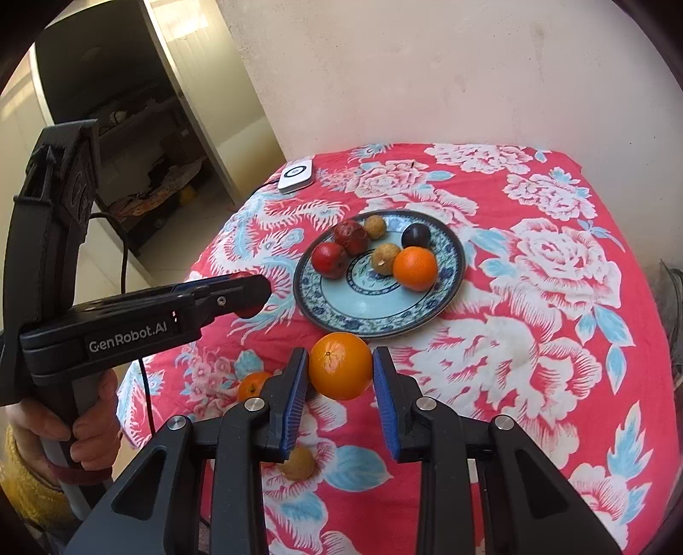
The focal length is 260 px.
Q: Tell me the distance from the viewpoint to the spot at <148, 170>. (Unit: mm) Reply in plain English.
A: Seen from the camera, the spot at <148, 170> lies at a depth of 2441mm.
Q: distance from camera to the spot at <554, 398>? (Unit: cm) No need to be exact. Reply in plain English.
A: The spot at <554, 398> is at a depth of 11cm.
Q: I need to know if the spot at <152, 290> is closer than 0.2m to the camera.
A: yes
